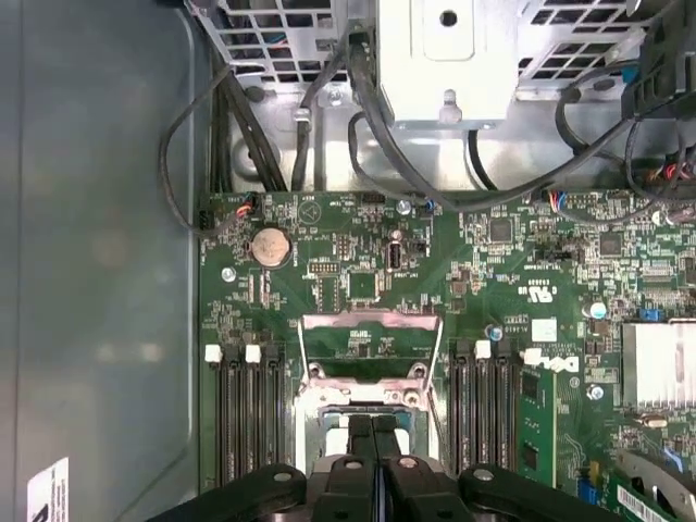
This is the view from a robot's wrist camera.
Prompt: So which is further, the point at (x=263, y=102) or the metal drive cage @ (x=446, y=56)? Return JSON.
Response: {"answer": "point at (x=263, y=102)"}

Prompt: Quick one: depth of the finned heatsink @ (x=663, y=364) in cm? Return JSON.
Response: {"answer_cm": 21.6}

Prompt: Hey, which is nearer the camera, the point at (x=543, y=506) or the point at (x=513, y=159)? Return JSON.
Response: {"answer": "point at (x=543, y=506)"}

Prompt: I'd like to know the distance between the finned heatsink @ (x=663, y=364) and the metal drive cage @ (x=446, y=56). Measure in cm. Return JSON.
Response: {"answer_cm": 18.9}

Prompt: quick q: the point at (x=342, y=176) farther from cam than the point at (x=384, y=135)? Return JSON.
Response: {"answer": true}

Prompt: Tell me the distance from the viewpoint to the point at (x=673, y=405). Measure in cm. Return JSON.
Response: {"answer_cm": 21.7}

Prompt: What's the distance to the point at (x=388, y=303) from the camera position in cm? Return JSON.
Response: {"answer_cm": 23.0}

